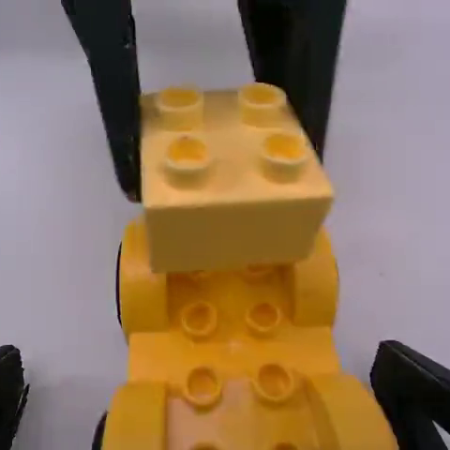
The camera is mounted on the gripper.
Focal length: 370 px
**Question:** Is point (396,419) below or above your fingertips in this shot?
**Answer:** below

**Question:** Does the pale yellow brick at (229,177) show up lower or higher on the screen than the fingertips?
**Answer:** higher

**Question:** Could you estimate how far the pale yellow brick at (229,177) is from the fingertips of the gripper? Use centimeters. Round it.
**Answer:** 5

